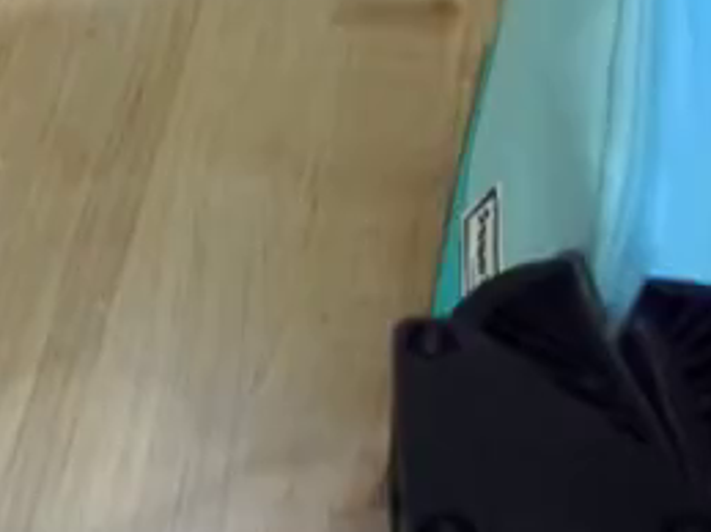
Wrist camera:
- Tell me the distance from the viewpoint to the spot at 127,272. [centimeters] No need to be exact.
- approx. 29 centimeters
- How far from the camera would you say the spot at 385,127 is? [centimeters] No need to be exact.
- approx. 32 centimeters
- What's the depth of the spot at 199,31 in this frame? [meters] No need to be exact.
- approx. 0.34 meters
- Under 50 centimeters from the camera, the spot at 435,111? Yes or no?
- yes
